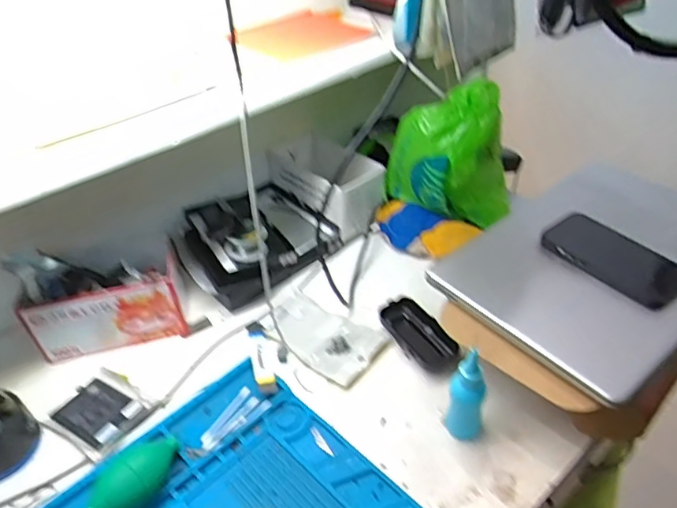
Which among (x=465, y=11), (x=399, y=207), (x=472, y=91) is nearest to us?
(x=465, y=11)

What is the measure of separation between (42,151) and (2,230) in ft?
0.778

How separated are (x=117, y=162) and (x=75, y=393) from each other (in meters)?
0.290

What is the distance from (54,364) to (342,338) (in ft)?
1.161

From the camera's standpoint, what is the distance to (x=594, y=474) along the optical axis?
1.955 ft

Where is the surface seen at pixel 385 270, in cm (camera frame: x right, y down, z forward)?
(6.6, 2.3, 73.1)

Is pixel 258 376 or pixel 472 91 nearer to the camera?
pixel 258 376

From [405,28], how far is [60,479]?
0.569m

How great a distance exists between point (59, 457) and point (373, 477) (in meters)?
0.330

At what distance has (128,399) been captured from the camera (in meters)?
0.593

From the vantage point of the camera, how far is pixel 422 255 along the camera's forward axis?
76.0cm

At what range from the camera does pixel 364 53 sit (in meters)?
0.666

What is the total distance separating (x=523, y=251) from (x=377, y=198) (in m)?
0.253

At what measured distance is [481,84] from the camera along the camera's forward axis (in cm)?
69.9

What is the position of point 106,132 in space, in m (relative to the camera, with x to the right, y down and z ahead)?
(-0.232, -0.122, 0.521)

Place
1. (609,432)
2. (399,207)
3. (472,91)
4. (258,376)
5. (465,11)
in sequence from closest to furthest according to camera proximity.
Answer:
1. (465,11)
2. (609,432)
3. (258,376)
4. (472,91)
5. (399,207)

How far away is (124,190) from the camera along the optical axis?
73.7cm

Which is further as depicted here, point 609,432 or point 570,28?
point 570,28

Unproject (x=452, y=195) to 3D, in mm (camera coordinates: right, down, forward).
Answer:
(167, -86, 759)

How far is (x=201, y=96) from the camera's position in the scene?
57.2 centimetres

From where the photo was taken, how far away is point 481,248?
2.244 ft

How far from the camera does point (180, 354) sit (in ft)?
2.128
